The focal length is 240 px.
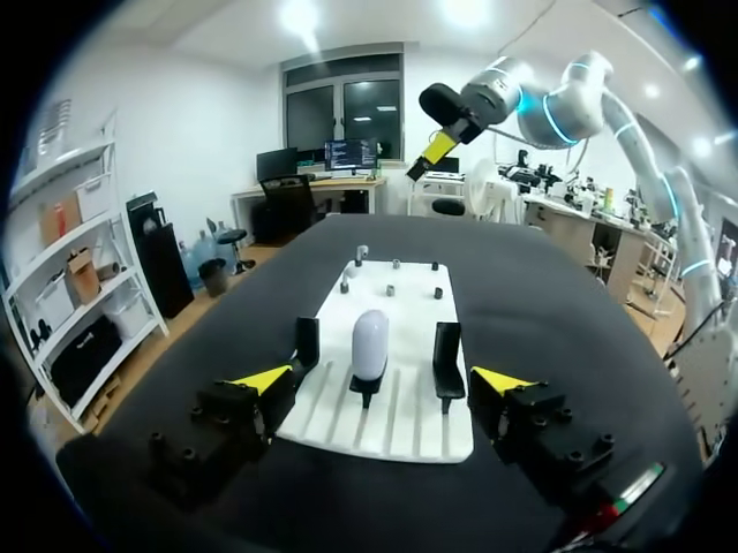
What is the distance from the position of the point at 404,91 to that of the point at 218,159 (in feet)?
7.236

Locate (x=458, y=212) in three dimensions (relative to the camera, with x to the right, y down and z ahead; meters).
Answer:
(0.660, -0.585, 1.913)

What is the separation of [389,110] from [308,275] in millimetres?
2890

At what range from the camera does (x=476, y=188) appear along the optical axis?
3.575 feet

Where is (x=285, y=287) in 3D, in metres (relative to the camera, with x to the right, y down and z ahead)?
(-0.141, 0.008, 0.344)

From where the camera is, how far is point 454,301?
30.0 centimetres

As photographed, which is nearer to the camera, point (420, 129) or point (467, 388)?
point (467, 388)

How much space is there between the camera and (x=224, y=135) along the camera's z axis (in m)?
1.907

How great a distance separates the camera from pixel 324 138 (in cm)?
271.1

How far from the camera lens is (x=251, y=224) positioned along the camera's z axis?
271.2cm

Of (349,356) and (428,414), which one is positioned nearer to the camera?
(428,414)

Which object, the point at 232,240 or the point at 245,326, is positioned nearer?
the point at 245,326

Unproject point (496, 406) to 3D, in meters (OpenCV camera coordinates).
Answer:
(0.044, 0.047, 0.076)

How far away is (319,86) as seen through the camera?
7.637 ft

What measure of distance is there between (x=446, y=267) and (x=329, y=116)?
311.2 centimetres

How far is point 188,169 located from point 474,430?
268.3cm

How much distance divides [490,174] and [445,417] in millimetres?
1275

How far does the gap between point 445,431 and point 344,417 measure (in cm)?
7.3

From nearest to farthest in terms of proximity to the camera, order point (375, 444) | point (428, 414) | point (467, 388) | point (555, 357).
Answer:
point (375, 444), point (428, 414), point (467, 388), point (555, 357)

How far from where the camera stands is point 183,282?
1.571 meters

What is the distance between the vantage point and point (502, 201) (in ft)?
3.433

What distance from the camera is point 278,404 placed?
0.087 meters

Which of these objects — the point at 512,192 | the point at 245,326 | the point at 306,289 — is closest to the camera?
the point at 245,326
